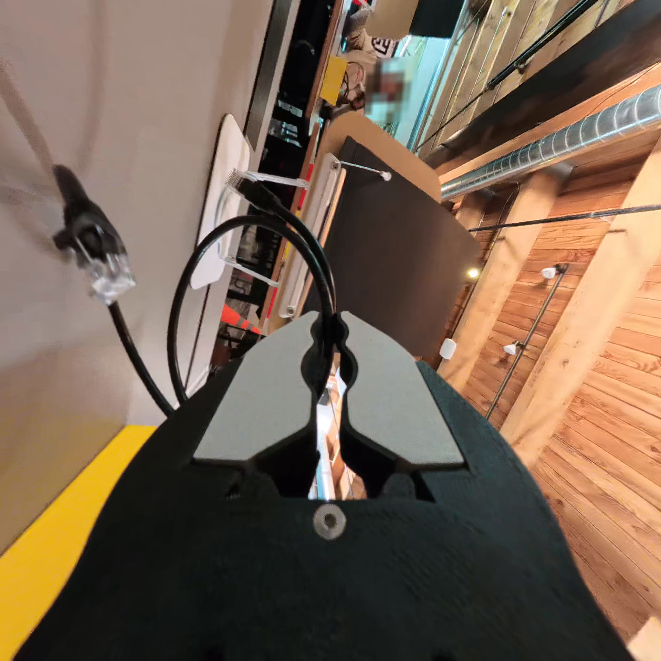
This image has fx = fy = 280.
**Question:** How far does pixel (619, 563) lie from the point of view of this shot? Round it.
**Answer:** 6 ft, roughly.

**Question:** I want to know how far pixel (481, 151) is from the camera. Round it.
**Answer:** It's about 13 ft away.

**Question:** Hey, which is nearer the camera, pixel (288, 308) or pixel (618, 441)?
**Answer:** That would be pixel (288, 308).

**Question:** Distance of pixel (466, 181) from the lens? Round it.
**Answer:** That's 12 ft.

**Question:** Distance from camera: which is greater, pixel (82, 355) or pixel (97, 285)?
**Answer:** That would be pixel (82, 355).

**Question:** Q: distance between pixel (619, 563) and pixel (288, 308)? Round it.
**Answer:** approx 10 ft

